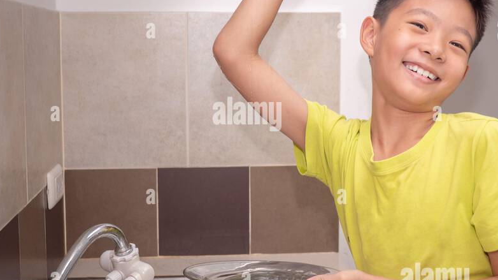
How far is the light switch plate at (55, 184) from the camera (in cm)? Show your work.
Edge pixels: (54, 165), (54, 206)
Actual size: about 8.2 cm
Apparent size = 206 - 165 = 41 px
Focal length: about 610 px
Distance from the camera = focal length * actual size / apparent size = 610 * 8.2 / 41 = 122.0 cm
